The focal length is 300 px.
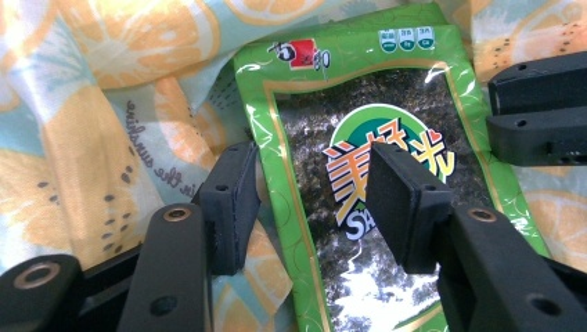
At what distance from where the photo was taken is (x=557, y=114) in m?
0.104

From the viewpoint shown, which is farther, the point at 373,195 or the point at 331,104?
the point at 331,104

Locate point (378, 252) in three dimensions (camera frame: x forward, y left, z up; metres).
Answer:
(0.107, -0.031, -0.031)

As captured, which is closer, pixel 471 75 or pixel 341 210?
pixel 341 210

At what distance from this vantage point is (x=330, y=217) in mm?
106

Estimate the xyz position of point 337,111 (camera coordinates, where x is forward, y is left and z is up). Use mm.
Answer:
(117, -18, 21)

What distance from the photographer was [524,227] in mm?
121

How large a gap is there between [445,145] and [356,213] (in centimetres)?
5.0

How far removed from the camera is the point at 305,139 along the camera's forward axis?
111mm

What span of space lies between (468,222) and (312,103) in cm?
6.9

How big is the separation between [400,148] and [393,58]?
0.056 meters

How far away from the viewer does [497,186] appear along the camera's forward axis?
0.125 metres

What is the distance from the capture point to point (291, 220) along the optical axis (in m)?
0.101

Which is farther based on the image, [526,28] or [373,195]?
[526,28]

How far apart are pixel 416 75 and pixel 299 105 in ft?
0.184

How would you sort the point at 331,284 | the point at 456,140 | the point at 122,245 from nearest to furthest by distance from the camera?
the point at 122,245, the point at 331,284, the point at 456,140

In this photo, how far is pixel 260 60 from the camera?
10.9 cm

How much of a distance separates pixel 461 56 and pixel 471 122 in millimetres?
32

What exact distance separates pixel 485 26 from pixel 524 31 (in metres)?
0.015

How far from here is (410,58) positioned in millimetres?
130

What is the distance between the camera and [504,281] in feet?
0.160

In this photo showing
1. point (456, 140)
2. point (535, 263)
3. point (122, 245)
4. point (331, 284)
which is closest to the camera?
point (535, 263)

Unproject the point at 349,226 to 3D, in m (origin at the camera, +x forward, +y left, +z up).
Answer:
(0.107, -0.021, -0.022)
